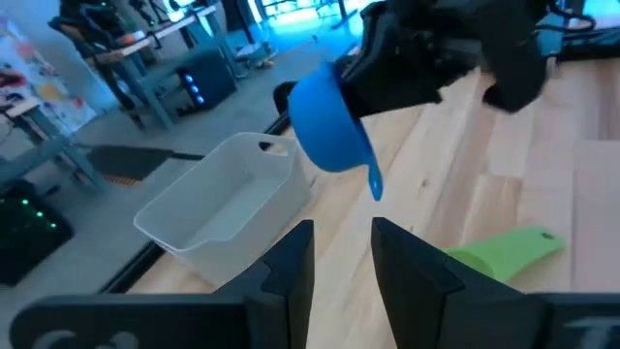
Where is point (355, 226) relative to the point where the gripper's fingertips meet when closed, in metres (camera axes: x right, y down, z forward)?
(0.045, 0.045, 0.301)

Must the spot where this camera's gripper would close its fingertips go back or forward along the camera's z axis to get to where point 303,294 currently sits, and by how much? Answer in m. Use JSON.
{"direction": "back", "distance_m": 0.034}

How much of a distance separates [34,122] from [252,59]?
5.739ft

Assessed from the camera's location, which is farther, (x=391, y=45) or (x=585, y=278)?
(x=585, y=278)

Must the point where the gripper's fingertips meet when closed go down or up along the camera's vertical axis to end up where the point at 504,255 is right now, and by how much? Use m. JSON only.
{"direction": "down", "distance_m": 0.053}

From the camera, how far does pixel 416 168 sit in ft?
1.518

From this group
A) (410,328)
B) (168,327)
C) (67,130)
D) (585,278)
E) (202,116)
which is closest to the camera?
(168,327)

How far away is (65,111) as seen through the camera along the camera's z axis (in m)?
3.099

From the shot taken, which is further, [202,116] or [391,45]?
[202,116]

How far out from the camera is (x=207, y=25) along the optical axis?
2.736 metres

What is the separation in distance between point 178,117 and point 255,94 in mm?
731

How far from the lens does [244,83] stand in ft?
9.842

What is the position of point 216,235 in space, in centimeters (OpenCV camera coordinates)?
(-14.0, 8.4, 45.7)

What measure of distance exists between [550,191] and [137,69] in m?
2.722

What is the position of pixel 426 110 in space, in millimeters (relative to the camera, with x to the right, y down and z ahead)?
(215, -128, 591)

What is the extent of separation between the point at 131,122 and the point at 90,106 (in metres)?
0.655

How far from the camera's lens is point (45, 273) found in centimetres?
174.7

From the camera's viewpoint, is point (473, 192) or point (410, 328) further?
point (473, 192)

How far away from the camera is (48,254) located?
6.341 ft

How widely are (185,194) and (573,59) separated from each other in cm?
67.1

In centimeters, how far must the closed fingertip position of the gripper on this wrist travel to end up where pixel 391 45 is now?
14.3

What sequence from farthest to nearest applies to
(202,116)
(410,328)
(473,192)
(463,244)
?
(202,116), (473,192), (463,244), (410,328)

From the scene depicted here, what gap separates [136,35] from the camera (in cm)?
234.4

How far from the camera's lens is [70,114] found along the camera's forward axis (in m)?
3.143

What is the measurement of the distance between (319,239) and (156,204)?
210mm

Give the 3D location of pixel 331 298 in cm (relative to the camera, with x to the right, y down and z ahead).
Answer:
(2.0, 12.8, 33.3)

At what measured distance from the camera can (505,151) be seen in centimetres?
42.3
